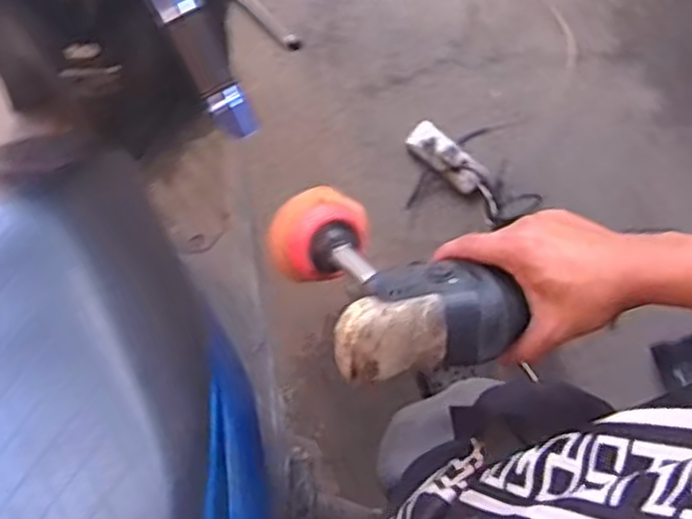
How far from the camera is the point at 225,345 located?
0.813 m

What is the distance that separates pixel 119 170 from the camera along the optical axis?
29.84 inches

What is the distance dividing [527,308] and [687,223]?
40.79 inches

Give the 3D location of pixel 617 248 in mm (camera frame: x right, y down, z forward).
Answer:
(180, -8, 516)

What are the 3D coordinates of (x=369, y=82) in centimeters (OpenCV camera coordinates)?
(4.7, -36.2, 153.0)

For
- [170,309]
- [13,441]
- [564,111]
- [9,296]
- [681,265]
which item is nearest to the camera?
[681,265]

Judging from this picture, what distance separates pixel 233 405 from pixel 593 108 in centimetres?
106.0

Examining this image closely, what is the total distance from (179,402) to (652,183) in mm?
1135

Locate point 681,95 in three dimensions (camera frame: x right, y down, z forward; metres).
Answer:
(0.661, -0.326, 1.527)

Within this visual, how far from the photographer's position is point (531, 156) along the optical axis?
146.6 centimetres

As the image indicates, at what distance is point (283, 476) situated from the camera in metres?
0.936

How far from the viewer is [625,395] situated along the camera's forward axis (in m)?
1.363

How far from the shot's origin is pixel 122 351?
0.641 metres

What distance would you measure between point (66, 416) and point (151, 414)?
66 mm

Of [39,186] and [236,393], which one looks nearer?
[39,186]

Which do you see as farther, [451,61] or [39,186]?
[451,61]

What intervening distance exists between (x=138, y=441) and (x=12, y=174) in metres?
0.288

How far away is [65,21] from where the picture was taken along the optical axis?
3.062ft

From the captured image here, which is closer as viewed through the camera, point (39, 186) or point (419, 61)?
point (39, 186)

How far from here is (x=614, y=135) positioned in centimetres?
150.0

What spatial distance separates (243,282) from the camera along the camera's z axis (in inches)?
47.21

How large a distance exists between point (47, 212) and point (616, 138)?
116.0cm

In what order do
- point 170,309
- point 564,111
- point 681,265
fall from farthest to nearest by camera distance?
point 564,111
point 170,309
point 681,265
